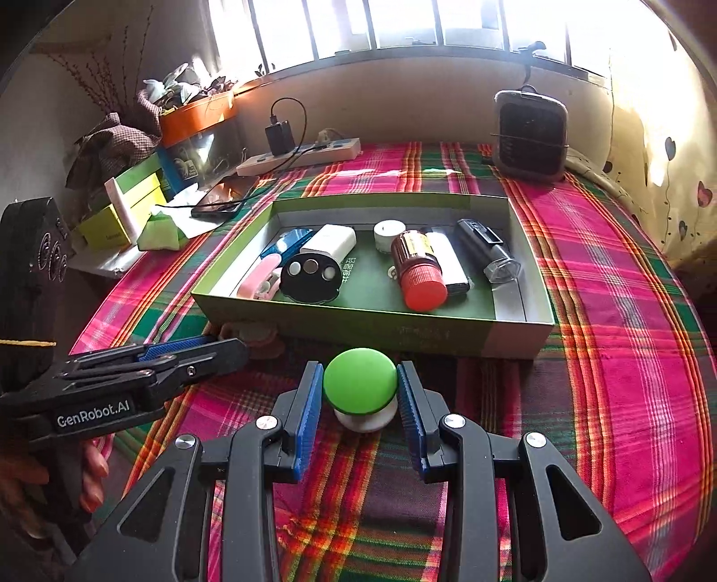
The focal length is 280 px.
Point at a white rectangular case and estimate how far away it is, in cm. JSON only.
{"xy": [330, 242], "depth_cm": 22.1}
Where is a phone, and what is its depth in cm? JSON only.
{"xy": [226, 195], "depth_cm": 38.4}
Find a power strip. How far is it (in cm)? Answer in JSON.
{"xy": [306, 158], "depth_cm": 45.6}
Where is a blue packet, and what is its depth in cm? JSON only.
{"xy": [287, 242], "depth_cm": 24.0}
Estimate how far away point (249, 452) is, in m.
0.06
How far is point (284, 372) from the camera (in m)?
0.17
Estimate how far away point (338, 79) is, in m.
0.46
